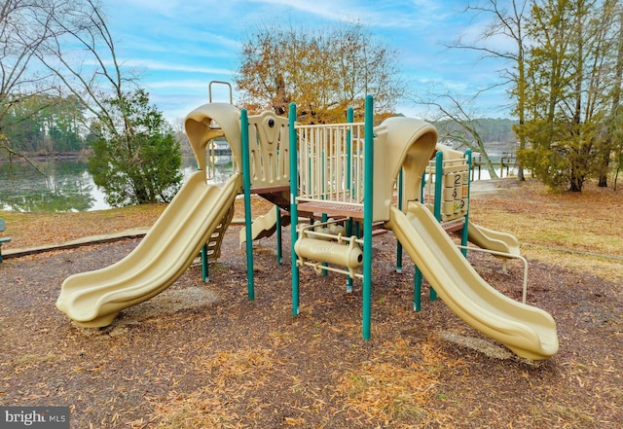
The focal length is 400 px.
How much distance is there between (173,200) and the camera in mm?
5320

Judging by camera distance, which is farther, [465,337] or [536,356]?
[465,337]

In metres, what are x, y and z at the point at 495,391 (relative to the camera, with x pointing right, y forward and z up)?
(1.42, 3.05, -1.36)

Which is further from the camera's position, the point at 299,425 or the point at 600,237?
the point at 600,237

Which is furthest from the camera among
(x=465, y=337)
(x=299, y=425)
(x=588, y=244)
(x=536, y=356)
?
(x=588, y=244)

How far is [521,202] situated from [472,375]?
11853mm

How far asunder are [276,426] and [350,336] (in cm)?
149

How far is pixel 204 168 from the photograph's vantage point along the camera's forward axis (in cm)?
565

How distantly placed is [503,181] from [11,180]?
2574 cm

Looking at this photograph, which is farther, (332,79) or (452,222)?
(332,79)

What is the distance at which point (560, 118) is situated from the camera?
1418cm

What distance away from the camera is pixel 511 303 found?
3.63 m

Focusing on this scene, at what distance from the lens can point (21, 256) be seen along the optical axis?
282 inches

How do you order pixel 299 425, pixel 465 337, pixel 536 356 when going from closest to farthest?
pixel 299 425
pixel 536 356
pixel 465 337

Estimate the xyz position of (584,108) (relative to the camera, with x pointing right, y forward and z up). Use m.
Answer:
(9.62, 13.98, 3.74)

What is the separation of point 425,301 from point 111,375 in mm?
3494

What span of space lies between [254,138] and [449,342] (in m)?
3.21

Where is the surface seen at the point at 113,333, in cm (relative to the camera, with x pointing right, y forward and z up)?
(-204, 409, -122)

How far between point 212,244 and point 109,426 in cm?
384

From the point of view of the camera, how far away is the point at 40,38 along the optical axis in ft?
40.0

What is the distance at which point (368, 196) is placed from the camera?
3.77 metres

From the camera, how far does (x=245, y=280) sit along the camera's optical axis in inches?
227

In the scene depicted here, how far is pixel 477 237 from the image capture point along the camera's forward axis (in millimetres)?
5816
